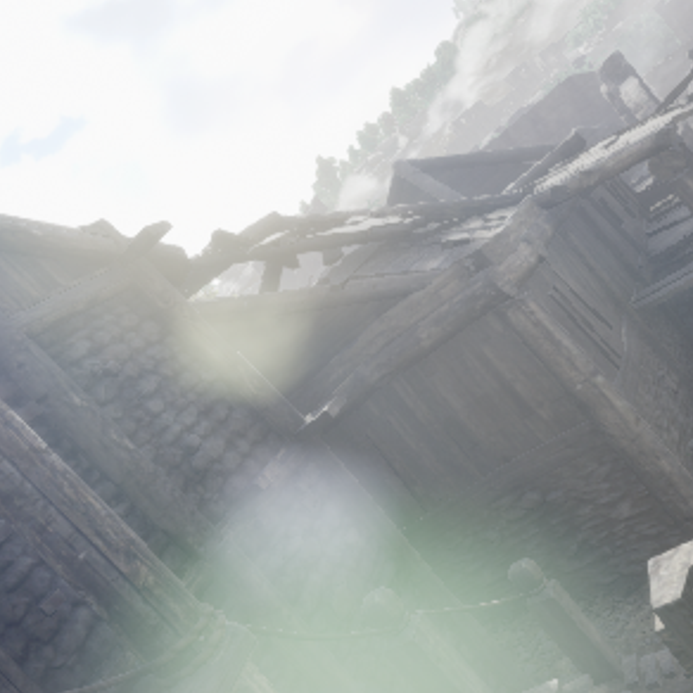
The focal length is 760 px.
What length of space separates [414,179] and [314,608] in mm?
18383

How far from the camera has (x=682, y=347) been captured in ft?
55.0

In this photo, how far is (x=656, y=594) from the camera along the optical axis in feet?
8.00

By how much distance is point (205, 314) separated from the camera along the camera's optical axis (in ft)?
41.3

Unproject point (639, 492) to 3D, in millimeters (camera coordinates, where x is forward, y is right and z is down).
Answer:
(10921, 4019, 2078)

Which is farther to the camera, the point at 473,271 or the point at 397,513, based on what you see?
the point at 397,513

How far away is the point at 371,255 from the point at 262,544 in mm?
6553

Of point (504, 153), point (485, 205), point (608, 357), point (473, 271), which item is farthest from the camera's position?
point (504, 153)

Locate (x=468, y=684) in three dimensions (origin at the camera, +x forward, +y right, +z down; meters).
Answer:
(5.12, 0.82, 2.33)

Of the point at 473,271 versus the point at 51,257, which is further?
the point at 473,271

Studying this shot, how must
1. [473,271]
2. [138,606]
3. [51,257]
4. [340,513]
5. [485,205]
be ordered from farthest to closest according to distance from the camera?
[485,205]
[473,271]
[340,513]
[51,257]
[138,606]

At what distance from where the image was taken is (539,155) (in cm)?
2363

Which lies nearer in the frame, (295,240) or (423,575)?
(423,575)

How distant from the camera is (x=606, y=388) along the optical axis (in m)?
10.8

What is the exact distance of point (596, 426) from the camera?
35.7 ft

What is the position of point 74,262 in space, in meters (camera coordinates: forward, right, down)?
(8.34, -3.06, -0.93)

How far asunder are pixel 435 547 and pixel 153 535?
6.74m

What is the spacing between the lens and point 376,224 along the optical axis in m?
12.8

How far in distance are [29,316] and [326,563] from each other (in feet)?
13.2

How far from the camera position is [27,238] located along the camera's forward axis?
25.5 ft

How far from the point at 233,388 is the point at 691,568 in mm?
6880

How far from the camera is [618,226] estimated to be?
64.1ft

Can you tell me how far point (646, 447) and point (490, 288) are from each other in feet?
9.84
